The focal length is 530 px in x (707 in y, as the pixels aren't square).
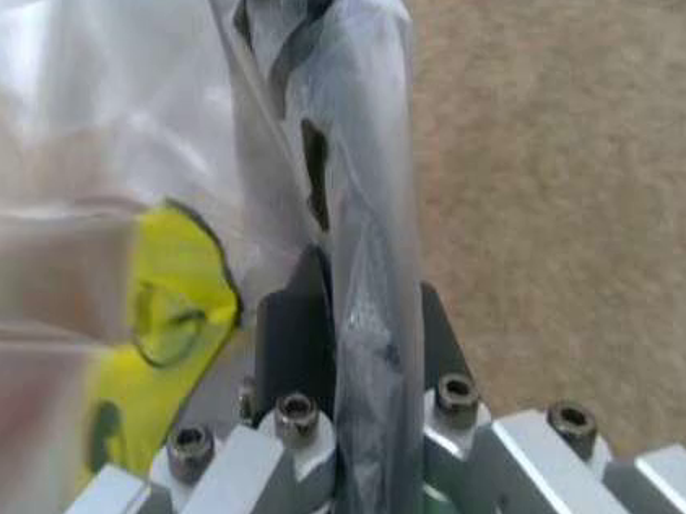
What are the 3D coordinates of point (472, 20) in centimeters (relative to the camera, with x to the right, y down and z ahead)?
(9.2, -12.8, 39.7)

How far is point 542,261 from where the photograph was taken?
0.338 m

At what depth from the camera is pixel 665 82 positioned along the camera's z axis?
355 mm

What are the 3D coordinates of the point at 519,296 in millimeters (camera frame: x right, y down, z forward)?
(105, 18, 334)

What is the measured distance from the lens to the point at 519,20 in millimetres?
388

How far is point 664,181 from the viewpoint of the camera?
33.9 cm

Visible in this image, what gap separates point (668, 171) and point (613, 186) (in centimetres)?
3.1

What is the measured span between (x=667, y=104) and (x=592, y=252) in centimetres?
8.8

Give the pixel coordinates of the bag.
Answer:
(348, 200)

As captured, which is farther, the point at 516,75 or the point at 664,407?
the point at 516,75

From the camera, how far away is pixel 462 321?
13.23 inches

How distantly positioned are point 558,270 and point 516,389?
61 mm

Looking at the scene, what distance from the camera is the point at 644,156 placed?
1.134ft

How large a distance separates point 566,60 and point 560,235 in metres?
0.095

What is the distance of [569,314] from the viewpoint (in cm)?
32.6

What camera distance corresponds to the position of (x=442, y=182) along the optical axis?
366 millimetres

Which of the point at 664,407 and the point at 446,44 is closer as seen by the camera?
the point at 664,407
